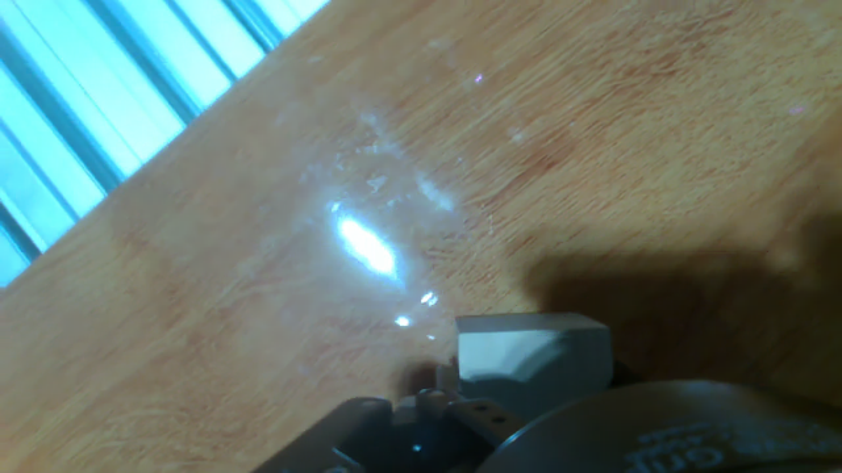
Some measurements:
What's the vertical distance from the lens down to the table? The camera is at 25cm.
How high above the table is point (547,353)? It's 6cm up.
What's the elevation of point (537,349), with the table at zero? Its height is 6cm.
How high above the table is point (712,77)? It's 0cm up.
